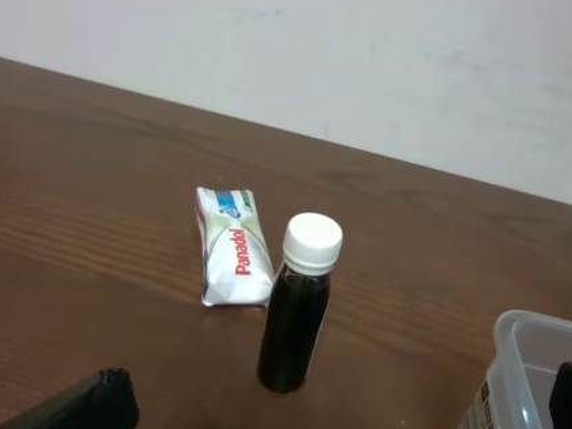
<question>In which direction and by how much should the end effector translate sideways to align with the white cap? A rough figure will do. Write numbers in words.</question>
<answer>Left: ten millimetres</answer>
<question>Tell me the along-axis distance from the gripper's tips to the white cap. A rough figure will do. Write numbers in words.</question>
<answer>One hundred twenty-eight millimetres</answer>
